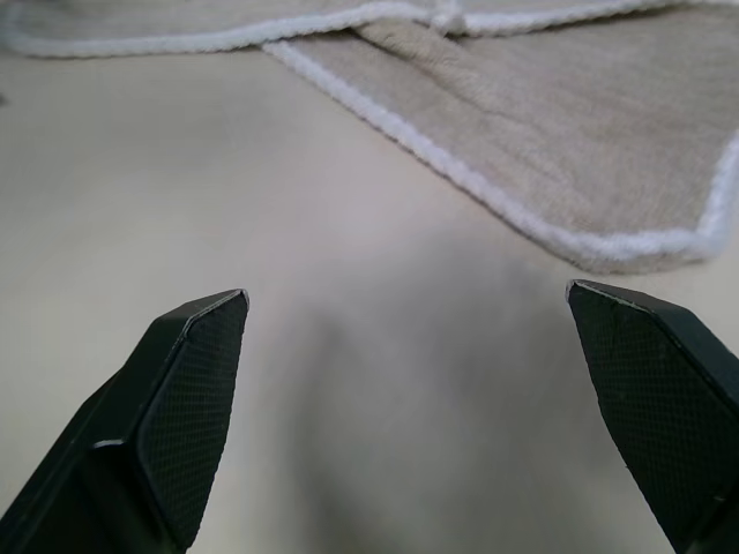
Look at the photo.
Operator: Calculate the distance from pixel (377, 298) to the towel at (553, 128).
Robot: It's about 0.120 meters.
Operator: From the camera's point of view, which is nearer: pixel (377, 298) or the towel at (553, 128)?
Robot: It's pixel (377, 298).
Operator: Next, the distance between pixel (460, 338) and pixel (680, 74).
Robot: They're about 0.203 meters apart.
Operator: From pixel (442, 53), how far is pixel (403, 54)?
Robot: Roughly 0.020 meters in a straight line.
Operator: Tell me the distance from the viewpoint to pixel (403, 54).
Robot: It's 0.233 meters away.
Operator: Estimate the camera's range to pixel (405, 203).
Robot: I'd estimate 0.174 meters.
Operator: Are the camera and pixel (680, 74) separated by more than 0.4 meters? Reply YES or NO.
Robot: NO
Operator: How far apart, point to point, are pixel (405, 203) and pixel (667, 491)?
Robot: I'd say 0.126 meters.
